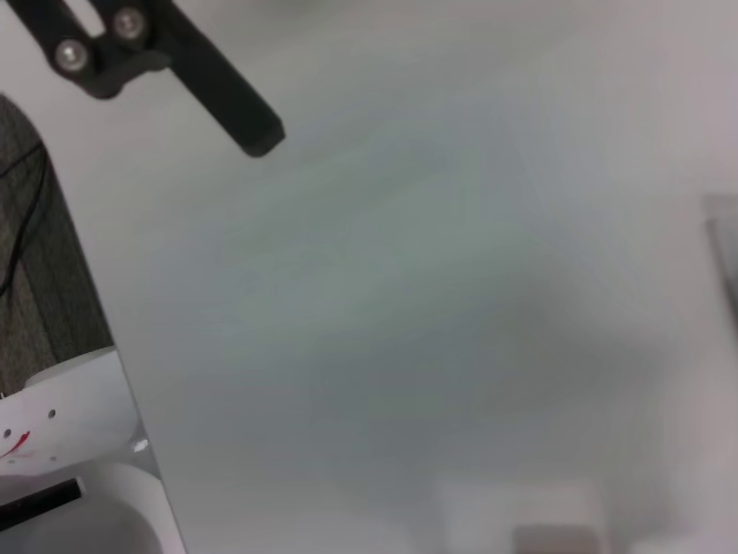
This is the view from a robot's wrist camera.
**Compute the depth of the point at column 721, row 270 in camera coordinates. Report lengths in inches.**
~7.8in

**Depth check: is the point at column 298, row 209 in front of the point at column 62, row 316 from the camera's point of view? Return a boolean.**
true

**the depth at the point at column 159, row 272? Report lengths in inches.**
~8.8in

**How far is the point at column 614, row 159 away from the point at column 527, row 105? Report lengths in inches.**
~1.2in

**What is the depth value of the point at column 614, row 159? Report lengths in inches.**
~8.0in

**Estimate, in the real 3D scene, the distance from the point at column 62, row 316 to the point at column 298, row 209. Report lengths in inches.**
~44.5in

